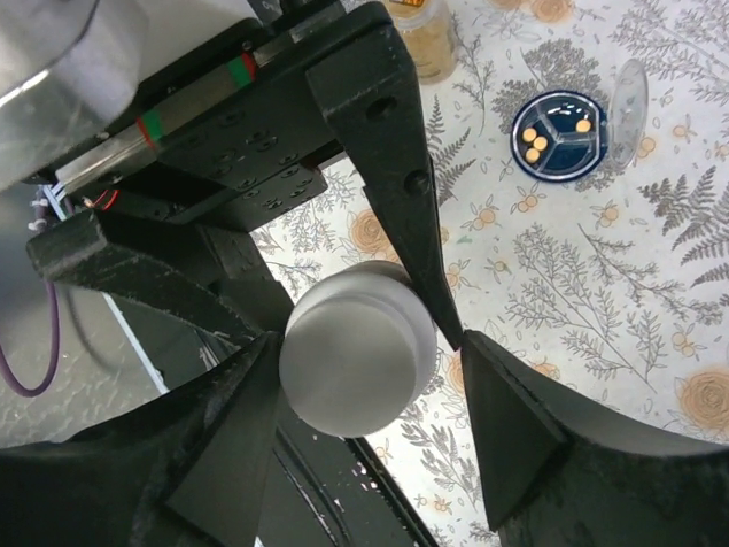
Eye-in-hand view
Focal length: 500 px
What's the distance to point (480, 131) from the camera position?
Answer:
42 cm
How far into the scene is point (122, 200), counting from the camera?
Answer:
14 cm
As seen in the photo, which lies farther from the camera: point (544, 443) or point (406, 468)?
Answer:
point (406, 468)
Point (311, 339): less than 20 cm from camera?
Answer:
yep
Say whether point (651, 85) is located less than 30 cm from the camera that shot this.
Answer:
nope
